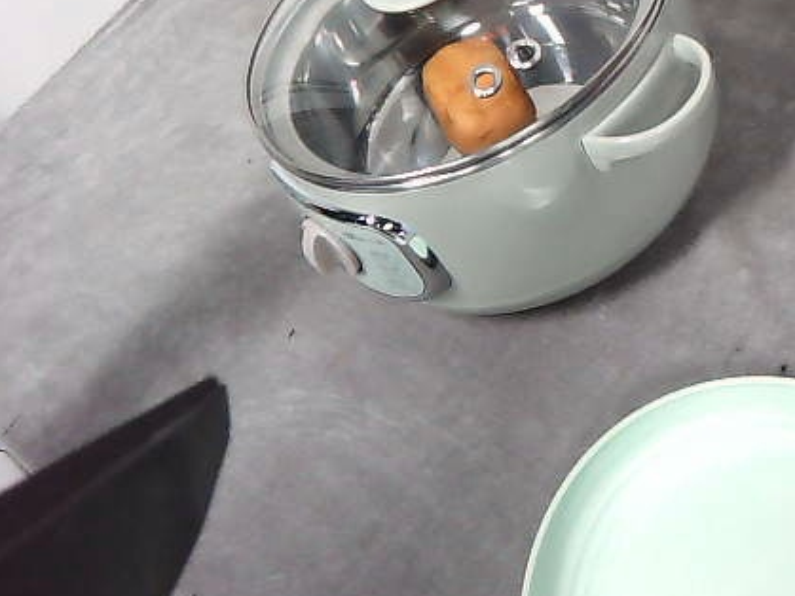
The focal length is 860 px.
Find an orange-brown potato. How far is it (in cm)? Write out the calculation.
Position in the image: (477, 122)
Edge pixels: (435, 115), (513, 70)
Size in pixels = √((513 - 435)² + (115 - 70)²) = 90 px
Real size ≈ 5.1 cm
Depth = focal length · real size / size in pixels = 860 · 5.1 / 90 = 48.7 cm
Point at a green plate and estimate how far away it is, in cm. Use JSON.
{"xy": [691, 536], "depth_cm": 37.6}
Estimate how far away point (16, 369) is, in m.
0.61
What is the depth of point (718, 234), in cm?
47.3
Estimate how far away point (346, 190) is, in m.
0.41
